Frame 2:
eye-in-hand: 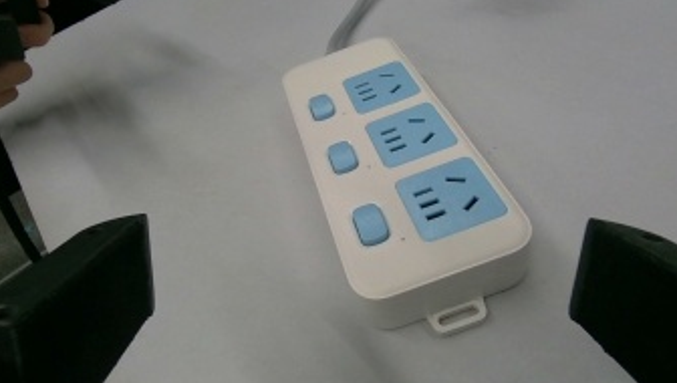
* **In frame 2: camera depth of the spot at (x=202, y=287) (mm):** 212
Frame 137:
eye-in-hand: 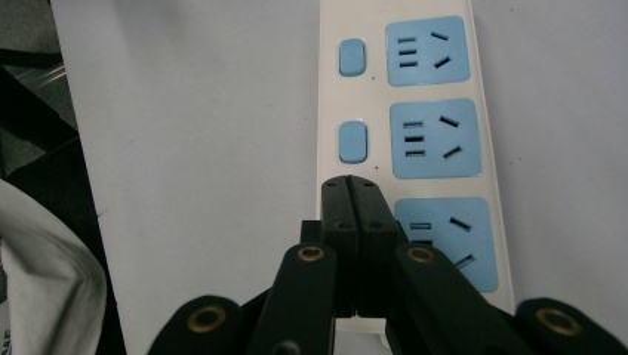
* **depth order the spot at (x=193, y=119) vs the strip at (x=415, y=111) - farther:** spot at (x=193, y=119)
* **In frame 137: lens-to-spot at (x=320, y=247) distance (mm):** 70
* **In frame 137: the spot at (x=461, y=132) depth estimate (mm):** 129
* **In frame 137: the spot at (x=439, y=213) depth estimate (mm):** 122
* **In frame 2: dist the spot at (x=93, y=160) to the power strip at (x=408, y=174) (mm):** 239
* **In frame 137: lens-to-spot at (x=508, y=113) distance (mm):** 157
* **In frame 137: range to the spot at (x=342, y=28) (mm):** 155
